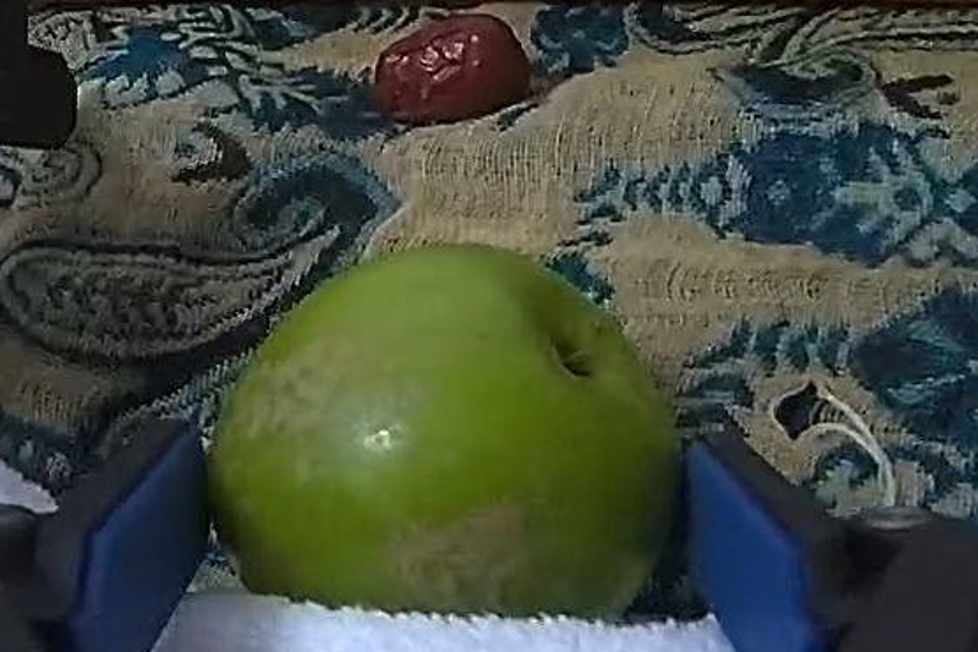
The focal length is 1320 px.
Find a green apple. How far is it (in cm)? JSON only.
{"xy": [437, 430], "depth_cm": 11.6}
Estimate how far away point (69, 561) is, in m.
0.09
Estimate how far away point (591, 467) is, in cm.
12.0
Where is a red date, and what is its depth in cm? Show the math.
Pixel: (446, 73)
Endpoints: (372, 87), (523, 54)
Size in the image = √((523 − 372)² + (87 − 54)²) = 155 px
True size ≈ 2.9 cm
Distance = focal length × true size ÷ size in the image = 1320 × 2.9 ÷ 155 = 24.7 cm
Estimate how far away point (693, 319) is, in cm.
20.4
